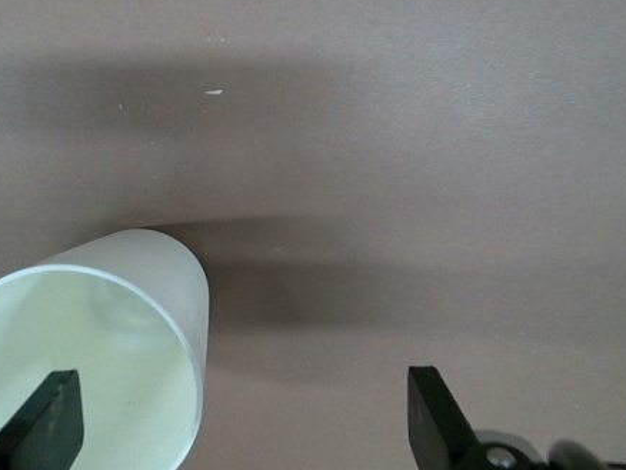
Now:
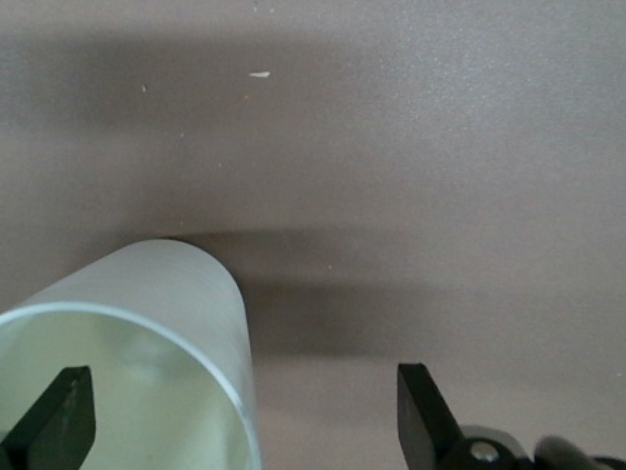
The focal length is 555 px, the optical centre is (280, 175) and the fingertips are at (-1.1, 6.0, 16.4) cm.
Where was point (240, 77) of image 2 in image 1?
[198, 95]
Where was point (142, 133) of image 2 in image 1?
[120, 143]
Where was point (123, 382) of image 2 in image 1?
[107, 342]
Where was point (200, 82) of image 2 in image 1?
[166, 99]
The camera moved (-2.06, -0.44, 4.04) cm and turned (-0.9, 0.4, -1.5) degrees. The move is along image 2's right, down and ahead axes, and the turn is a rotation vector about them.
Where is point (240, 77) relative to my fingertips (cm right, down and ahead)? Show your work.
In image 1: (198, 95)
Lens distortion: small
Without the rotation = (198, 95) rotated by (0.9, -0.4, 1.5) degrees = (196, 84)
Shift in x = 196 - 240 = -44 px
Pixels from centre = 196 - 280 = -84 px
Depth = (focal length * move right - pixels from centre * move ahead) / shift = (555 * (-2.06) - (-84) * 4.04) / (-44) = (-1143.3 - (-339.36)) / (-44) = -803.94 / (-44) = 18.3 cm
Right of the camera = (x - centre x) * depth / focal length = (240 - 280) * 18.3 / 555 = -1.3 cm
Down from the camera = (y - centre y) * depth / focal length = (77 - 175) * 18.3 / 555 = -3.2 cm
From the fingertips = (right, down, depth) - fingertips = (-1.3, -3.2, 18.3) - (-1.1, 6.0, 16.4) = (-0.2, -9.2, 1.9) cm
Would the fingertips close on that exact spot? no
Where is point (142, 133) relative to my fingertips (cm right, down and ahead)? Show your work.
In image 1: (120, 143)
Lens distortion: small
Without the rotation = (120, 143) rotated by (0.9, -0.4, 1.5) degrees = (117, 130)
Shift in x = 117 - 142 = -25 px
Pixels from centre = 117 - 280 = -163 px
Depth = (focal length * move right - pixels from centre * move ahead) / shift = (555 * (-2.06) - (-163) * 4.04) / (-25) = (-1143.3 - (-658.52)) / (-25) = -484.78 / (-25) = 19.4 cm
Right of the camera = (x - centre x) * depth / focal length = (142 - 280) * 19.4 / 555 = -4.8 cm
Down from the camera = (y - centre y) * depth / focal length = (133 - 175) * 19.4 / 555 = -1.5 cm
From the fingertips = (right, down, depth) - fingertips = (-4.8, -1.5, 19.4) - (-1.1, 6.0, 16.4) = (-3.7, -7.5, 3.0) cm
Would the fingertips close on that exact spot? no
